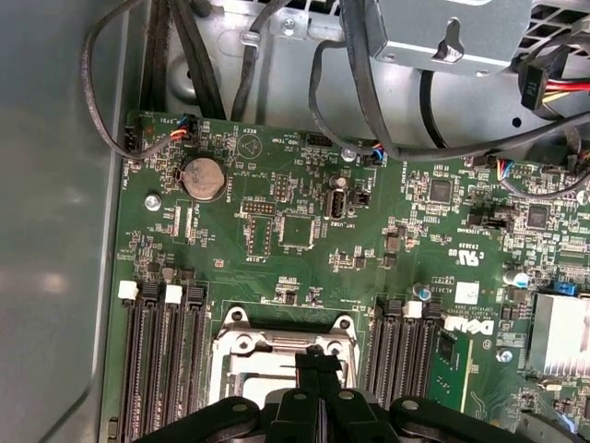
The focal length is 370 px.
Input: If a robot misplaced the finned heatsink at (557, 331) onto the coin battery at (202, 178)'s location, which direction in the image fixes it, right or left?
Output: right
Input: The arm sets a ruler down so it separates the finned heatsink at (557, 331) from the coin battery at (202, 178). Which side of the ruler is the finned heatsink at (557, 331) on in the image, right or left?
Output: right
